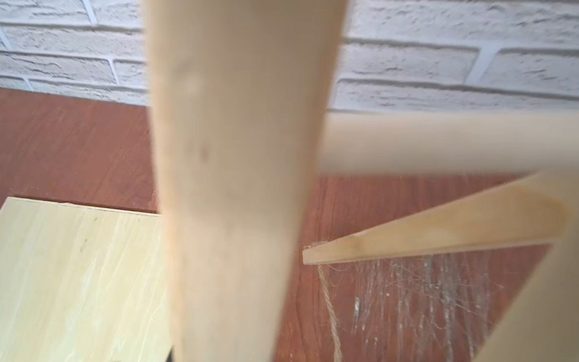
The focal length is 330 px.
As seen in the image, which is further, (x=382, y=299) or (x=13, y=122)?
(x=13, y=122)

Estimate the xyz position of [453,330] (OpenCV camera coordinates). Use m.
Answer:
(0.140, 0.123, 0.333)

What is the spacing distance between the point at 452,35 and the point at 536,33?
0.064 m

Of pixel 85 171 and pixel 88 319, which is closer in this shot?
pixel 88 319

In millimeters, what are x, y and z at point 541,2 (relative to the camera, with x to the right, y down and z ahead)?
(200, -137, 317)

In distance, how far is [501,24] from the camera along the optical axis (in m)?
0.331

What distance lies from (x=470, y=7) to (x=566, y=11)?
0.233 ft

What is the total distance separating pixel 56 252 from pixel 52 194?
8.1 centimetres

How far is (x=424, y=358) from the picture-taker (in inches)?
12.50

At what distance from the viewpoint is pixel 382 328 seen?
0.326m

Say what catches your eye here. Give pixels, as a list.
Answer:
- string [337,351]

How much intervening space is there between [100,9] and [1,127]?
0.825 ft

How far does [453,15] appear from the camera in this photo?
0.326 metres

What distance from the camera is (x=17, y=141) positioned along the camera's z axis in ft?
1.323

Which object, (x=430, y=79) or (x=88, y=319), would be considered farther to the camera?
(x=430, y=79)

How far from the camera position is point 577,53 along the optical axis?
350 mm

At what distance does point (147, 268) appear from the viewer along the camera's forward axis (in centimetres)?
32.9

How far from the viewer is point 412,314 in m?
0.337
